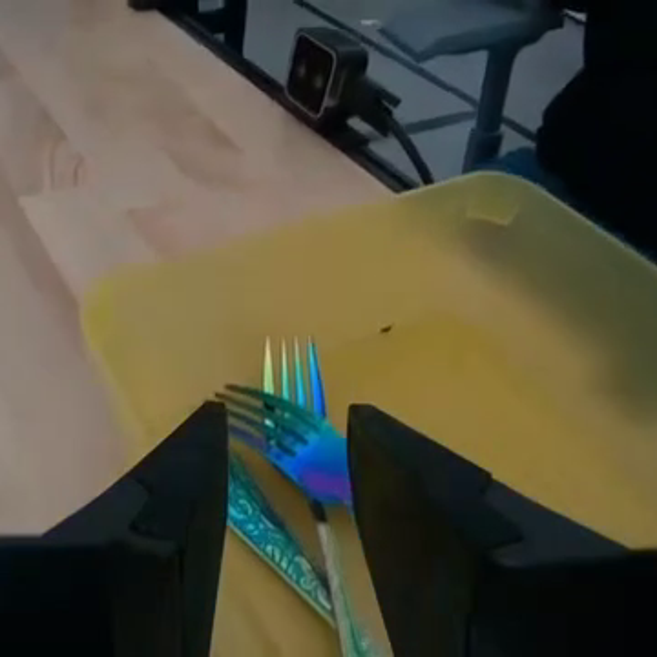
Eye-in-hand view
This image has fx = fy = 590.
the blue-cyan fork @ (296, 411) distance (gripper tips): 10.9 centimeters
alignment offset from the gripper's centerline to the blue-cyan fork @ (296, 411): right 0.7 centimeters, down 4.6 centimeters
